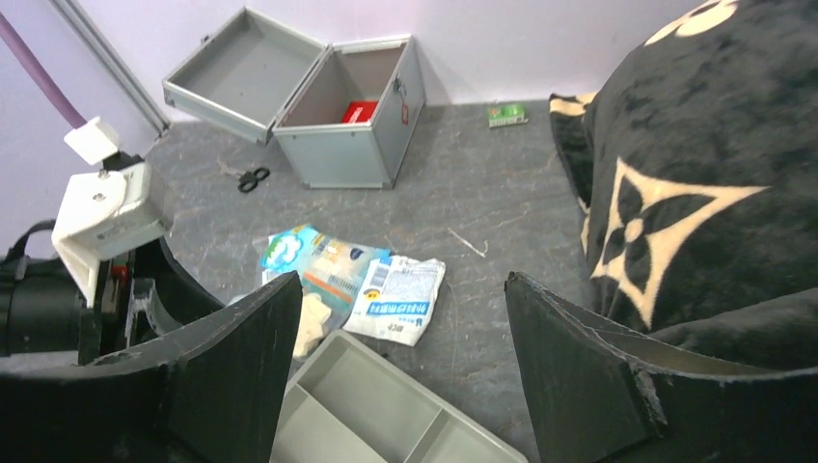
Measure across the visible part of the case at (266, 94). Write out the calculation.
Actual span ≈ 37.5 cm
Endpoints: (166, 78), (416, 120)
Apparent span = sqrt((416 - 166)^2 + (120 - 78)^2) = 254 px
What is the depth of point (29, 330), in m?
0.226
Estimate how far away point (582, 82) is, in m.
0.693
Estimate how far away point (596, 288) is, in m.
0.390
